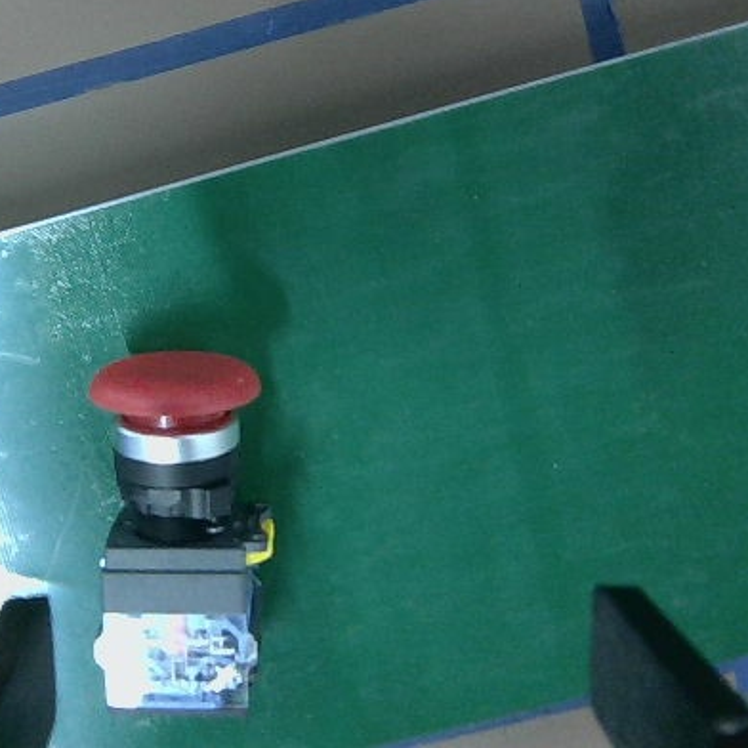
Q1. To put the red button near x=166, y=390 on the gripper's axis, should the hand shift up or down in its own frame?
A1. up

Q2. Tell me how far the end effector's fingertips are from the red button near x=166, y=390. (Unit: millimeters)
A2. approx 59 mm

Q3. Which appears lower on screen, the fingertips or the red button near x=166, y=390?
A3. the fingertips

